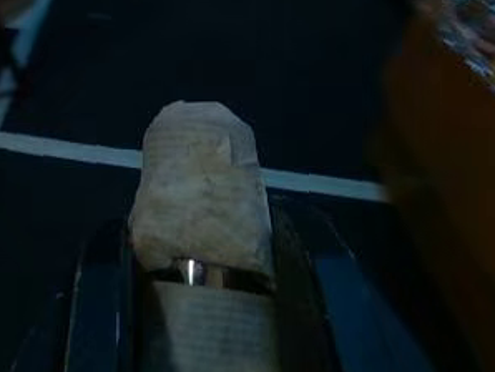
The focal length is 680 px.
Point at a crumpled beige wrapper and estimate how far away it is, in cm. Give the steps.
Position in the image: (198, 191)
Opposite edges: (138, 187), (264, 187)
Apparent size = 264 - 138 = 126 px
Physical size ≈ 2.0 cm
Depth = focal length · physical size / apparent size = 680 · 2.0 / 126 = 10.8 cm
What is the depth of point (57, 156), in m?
1.06
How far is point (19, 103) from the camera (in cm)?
114.1
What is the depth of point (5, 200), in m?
1.00
